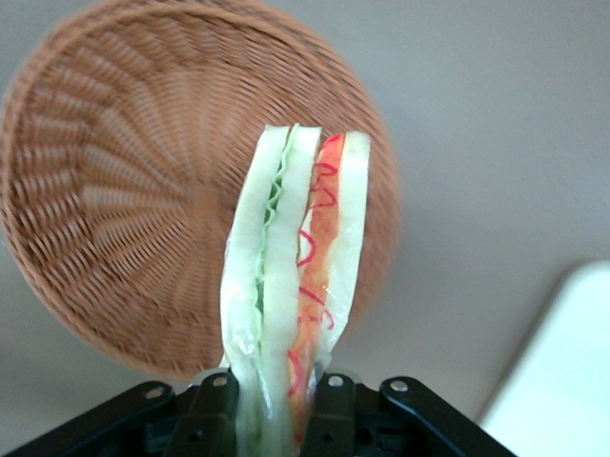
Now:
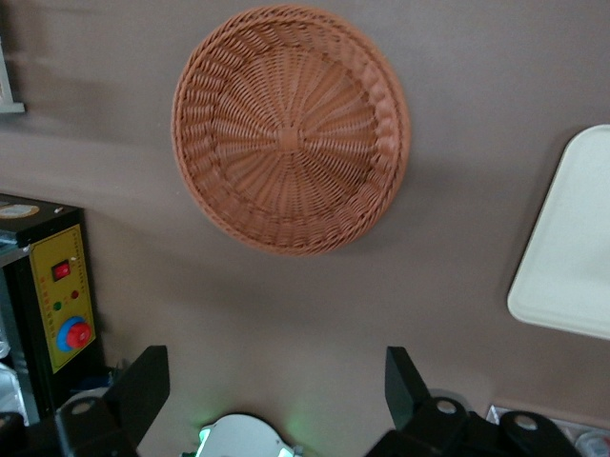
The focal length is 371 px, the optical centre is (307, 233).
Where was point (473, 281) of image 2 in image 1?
hidden
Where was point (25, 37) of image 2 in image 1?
out of view
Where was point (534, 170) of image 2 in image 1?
[526, 306]
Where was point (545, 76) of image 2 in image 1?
[562, 195]
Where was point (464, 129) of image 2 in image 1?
[455, 239]
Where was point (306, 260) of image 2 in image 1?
hidden
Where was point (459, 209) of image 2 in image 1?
[428, 339]
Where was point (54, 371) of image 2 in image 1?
out of view
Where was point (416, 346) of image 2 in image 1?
out of view
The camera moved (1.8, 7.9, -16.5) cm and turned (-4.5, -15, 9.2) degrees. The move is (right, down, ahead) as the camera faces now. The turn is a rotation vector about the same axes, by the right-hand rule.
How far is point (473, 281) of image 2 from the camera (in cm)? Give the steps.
Match in image 1: hidden, so can't triangulate
Depth ≈ 51.4 cm
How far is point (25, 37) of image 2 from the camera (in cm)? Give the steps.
Match in image 1: out of view, so can't triangulate
Depth ≈ 51.9 cm
